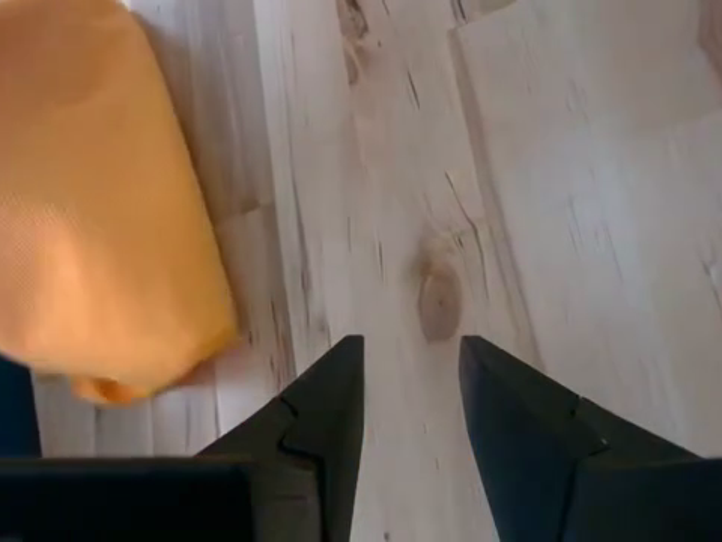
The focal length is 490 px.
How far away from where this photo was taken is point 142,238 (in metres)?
0.205

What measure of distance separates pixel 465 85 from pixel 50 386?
27.3 cm

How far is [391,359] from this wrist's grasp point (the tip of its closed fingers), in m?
0.075

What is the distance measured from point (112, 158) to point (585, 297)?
196 millimetres

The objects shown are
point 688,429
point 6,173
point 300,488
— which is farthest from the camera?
point 6,173

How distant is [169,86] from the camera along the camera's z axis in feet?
0.878

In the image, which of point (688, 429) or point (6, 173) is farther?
point (6, 173)

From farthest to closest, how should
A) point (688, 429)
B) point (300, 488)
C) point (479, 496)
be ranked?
point (479, 496) → point (688, 429) → point (300, 488)

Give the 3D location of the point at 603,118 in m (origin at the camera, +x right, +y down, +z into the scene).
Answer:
(0.080, -0.050, 0.157)

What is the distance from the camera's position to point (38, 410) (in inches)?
11.04

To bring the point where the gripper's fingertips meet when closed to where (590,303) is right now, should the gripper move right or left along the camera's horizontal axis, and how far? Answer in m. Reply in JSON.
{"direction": "right", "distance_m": 0.060}

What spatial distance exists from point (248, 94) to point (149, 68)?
0.050 metres

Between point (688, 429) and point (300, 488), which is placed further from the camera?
point (688, 429)

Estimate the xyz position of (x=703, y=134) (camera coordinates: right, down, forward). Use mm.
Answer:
(103, -41, 143)

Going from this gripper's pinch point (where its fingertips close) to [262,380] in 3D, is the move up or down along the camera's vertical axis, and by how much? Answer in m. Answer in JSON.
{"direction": "down", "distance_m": 0.027}

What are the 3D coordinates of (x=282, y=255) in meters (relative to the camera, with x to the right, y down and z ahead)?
(-0.034, -0.007, 0.215)

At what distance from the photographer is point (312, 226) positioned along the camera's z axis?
20.9cm

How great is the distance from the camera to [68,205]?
202mm

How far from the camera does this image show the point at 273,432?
6.2 cm

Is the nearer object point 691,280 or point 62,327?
point 691,280

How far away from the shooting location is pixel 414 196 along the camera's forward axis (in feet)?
0.615

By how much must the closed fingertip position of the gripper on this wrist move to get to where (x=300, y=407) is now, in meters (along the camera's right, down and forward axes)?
(-0.022, -0.001, -0.039)

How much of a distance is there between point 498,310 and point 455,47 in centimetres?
10.3

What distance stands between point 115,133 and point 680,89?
21.7cm

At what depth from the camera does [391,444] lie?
17.9 cm

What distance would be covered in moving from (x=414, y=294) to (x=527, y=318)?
1.65 inches

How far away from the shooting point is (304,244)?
21.0cm
